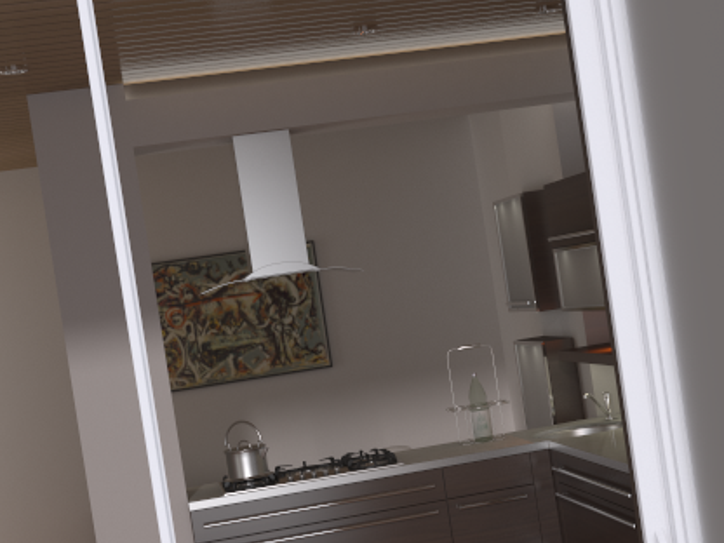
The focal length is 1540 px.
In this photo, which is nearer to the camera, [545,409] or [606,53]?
[606,53]

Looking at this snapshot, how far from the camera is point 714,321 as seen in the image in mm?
3397

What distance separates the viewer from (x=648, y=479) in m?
3.42

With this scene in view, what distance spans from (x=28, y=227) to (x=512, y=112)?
3.13 metres

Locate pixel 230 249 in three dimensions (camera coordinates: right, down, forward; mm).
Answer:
(-808, -133, 9637)

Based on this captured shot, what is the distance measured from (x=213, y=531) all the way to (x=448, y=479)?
3.40 feet

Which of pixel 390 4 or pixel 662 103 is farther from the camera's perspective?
pixel 390 4

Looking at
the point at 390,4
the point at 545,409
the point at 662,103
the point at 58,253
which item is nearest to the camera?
the point at 662,103

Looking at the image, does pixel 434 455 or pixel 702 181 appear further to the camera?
pixel 434 455

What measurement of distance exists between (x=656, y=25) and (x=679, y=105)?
0.18 metres

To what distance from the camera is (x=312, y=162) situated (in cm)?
972

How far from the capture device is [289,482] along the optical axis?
6.66 metres

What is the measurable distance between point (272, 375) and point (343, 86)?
3.22 m

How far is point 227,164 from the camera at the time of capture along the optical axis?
31.6ft

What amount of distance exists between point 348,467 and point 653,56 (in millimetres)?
3733

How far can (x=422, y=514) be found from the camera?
6666 millimetres

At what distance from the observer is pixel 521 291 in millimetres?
7906

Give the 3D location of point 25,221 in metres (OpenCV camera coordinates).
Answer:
(-2.02, -0.30, 9.46)

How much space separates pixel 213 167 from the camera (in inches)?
379

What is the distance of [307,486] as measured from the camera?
663 cm

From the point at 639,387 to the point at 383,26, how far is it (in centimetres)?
300

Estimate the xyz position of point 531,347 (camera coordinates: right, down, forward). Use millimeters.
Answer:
(870, 388, 7857)

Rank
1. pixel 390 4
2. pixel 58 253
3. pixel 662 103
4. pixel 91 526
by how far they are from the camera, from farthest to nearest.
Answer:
pixel 91 526
pixel 58 253
pixel 390 4
pixel 662 103
